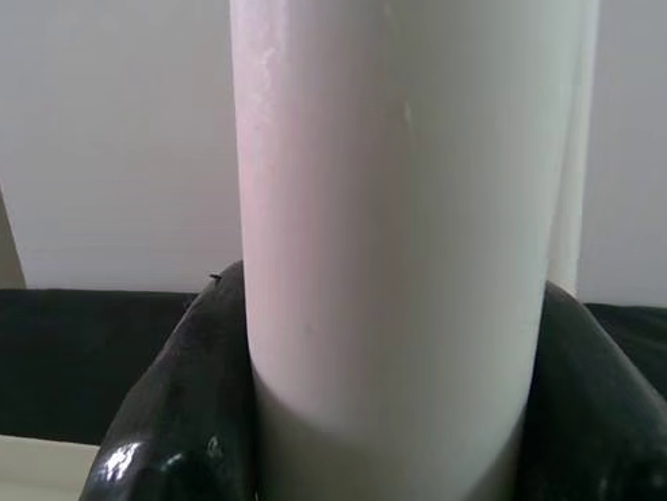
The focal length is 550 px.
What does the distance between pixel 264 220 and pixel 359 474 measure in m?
0.030

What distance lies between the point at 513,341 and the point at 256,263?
1.20 inches

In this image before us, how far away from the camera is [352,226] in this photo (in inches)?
2.20

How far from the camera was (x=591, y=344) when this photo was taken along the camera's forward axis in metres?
0.065

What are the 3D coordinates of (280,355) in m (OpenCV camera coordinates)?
(-0.006, 0.012, 0.063)

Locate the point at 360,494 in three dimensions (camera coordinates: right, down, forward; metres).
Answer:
(0.003, 0.028, 0.063)

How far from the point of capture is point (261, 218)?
6.1cm

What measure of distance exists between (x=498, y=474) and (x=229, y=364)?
1.35 inches

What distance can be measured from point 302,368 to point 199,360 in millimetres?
12

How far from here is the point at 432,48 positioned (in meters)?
0.053

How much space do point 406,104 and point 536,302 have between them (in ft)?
0.092

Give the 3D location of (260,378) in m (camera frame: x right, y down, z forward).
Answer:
(-0.009, 0.015, 0.066)

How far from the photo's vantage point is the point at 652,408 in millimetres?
58

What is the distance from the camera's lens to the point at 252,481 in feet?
0.222

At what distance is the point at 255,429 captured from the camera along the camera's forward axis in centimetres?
6.8

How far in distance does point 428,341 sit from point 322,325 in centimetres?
1.1

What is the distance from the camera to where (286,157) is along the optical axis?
0.058 metres

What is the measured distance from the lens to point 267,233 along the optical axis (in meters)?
0.061
